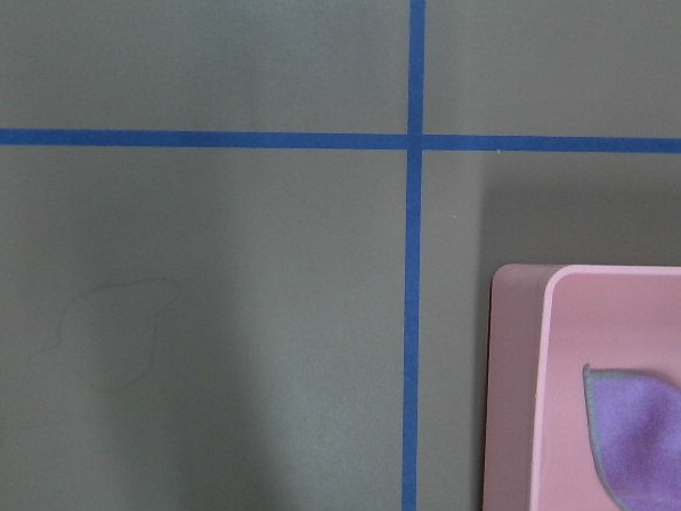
- distance from camera to the point at (476, 168)?
- 34.9 cm
- what depth is the point at (290, 210) at
- 34.5 cm
- If I drew a straight line from the point at (429, 181) to the point at (122, 380), how long would it be?
- 24.0 cm
- Work out how far the point at (122, 380) is from the camera's viewpoint.
- 34.8 cm
